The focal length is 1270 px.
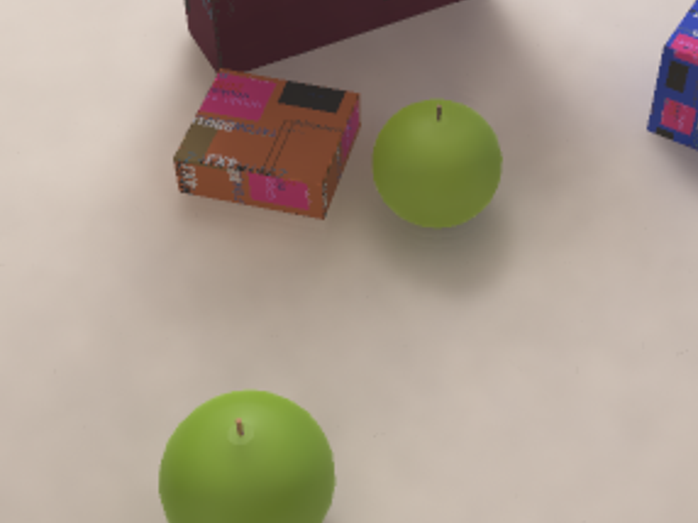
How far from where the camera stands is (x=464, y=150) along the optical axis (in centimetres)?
68.1

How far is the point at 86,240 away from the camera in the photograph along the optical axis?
730 millimetres

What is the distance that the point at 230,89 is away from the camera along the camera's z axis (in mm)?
765

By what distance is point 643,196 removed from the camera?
740mm

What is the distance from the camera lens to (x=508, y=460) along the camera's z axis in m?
0.63
